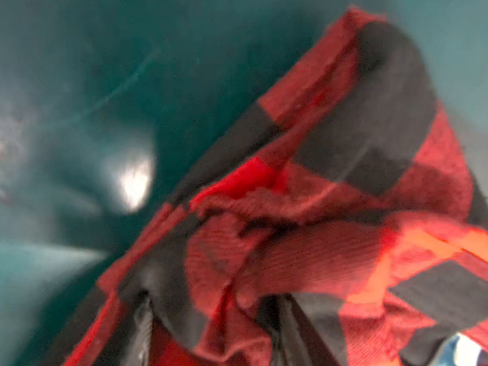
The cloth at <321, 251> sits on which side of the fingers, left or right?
Right, judging by the image.

